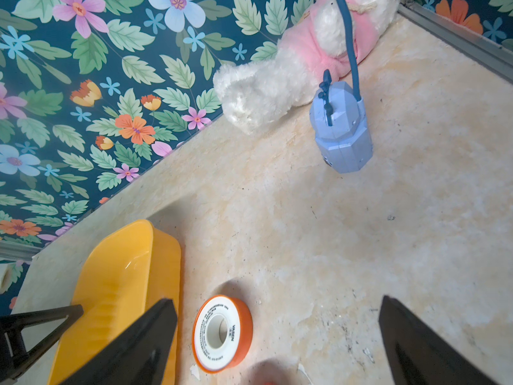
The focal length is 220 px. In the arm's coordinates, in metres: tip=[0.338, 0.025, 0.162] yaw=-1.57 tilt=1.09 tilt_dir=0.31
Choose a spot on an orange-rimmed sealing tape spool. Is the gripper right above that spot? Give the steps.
Orange-rimmed sealing tape spool: pixel (211, 329)
Going straight down, the gripper lands at: (349, 320)
Error right in the image ≈ -0.159 m
Error up in the image ≈ -0.010 m
Image right, in the arm's axes = (cos(yaw), sin(yaw)) = (cos(-1.57), sin(-1.57)) = (0.001, -1.000)
Image up, in the arm's axes = (-sin(yaw), cos(yaw)) = (1.000, 0.001)
Move = error right * image right + error up * image up = -0.159 * (0.001, -1.000) + (-0.010) * (1.000, 0.001) = (-0.010, 0.159) m
Goal = tip + move = (0.338, 0.025) + (-0.010, 0.159) = (0.328, 0.184) m
Length of the move = sqrt((-0.010)^2 + 0.159^2) = 0.159 m
Lined up (within 0.02 m)? 0.159 >= 0.02, so no
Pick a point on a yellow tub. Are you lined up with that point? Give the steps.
Yellow tub: pixel (130, 274)
Going straight down, the gripper lands at: (349, 320)
Error right in the image ≈ -0.367 m
Error up in the image ≈ 0.065 m
Image right, in the arm's axes = (cos(yaw), sin(yaw)) = (cos(-1.57), sin(-1.57)) = (0.001, -1.000)
Image up, in the arm's axes = (-sin(yaw), cos(yaw)) = (1.000, 0.001)
Move = error right * image right + error up * image up = -0.367 * (0.001, -1.000) + 0.065 * (1.000, 0.001) = (0.065, 0.367) m
Goal = tip + move = (0.338, 0.025) + (0.065, 0.367) = (0.403, 0.392) m
Length of the move = sqrt(0.065^2 + 0.367^2) = 0.373 m
Lined up (within 0.02 m)? 0.373 >= 0.02, so no
